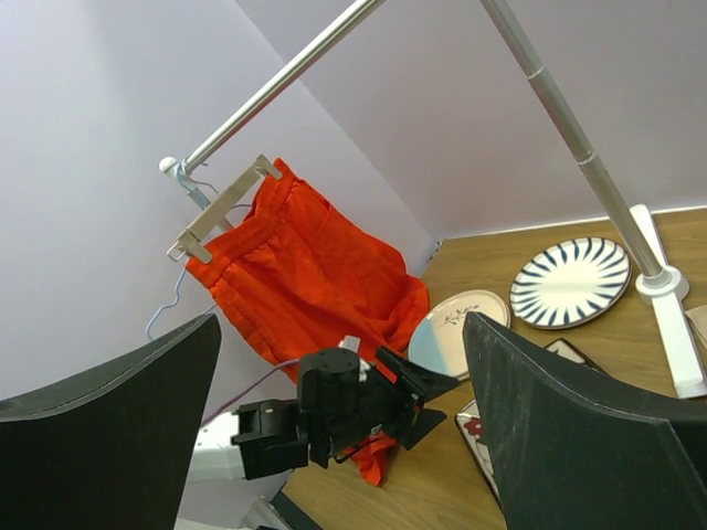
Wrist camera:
The range from the camera to the orange-red garment @ (309, 276) is 76.1 cm.
Looking through the camera, the spot at pixel (623, 40) is about 58.1 cm away.
Of the spot at pixel (503, 456) and the spot at pixel (238, 120), the one nearer the lens is the spot at pixel (503, 456).
Seen from the camera, the spot at pixel (453, 466) lies at a depth of 64.1 cm.
From the lens, the spot at pixel (138, 163) is about 79.1 cm away.
The camera's distance to the spot at pixel (579, 46) comes out to 61.8 cm.
From where the picture was taken, the spot at pixel (419, 452) is about 70.1 cm away.
